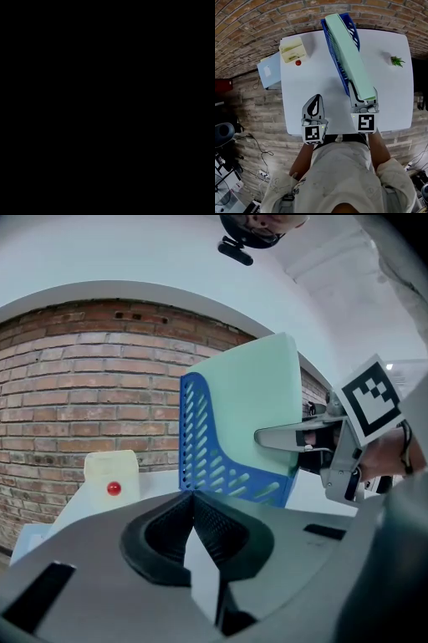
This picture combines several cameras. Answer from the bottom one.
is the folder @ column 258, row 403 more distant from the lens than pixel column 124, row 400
No
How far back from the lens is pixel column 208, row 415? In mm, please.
246 mm
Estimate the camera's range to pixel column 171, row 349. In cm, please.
43.9 cm
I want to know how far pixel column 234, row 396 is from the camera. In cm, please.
21.4 cm
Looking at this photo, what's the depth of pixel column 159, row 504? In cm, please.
7.6 cm
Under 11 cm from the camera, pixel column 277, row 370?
No
